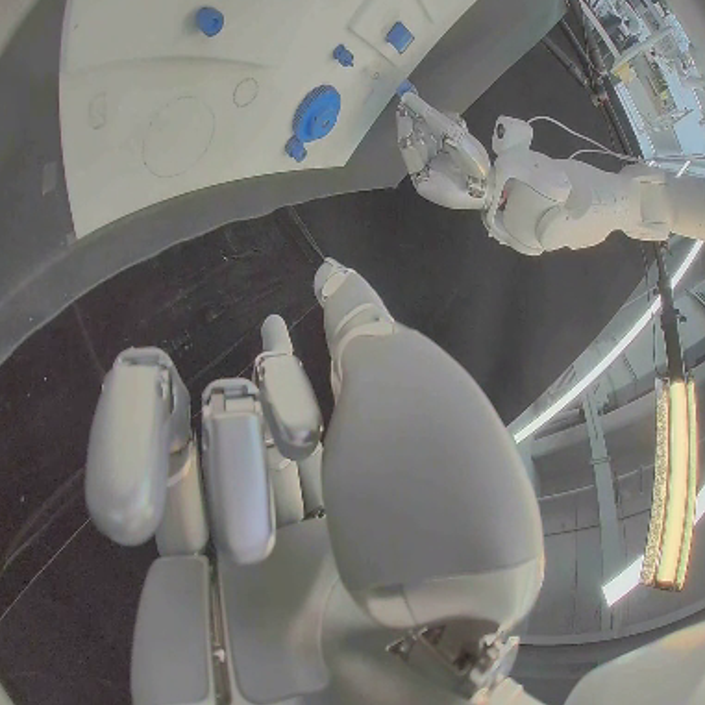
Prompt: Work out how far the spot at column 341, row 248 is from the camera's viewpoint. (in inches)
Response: 39.5 in, roughly.

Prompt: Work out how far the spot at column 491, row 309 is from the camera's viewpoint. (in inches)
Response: 38.0 in, roughly.

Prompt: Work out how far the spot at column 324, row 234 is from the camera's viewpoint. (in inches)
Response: 39.2 in, roughly.

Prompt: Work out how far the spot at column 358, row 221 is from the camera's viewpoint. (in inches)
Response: 37.8 in, roughly.

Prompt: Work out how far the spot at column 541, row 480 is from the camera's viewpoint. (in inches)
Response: 93.3 in, roughly.

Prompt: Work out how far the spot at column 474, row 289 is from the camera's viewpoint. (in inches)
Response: 37.6 in, roughly.

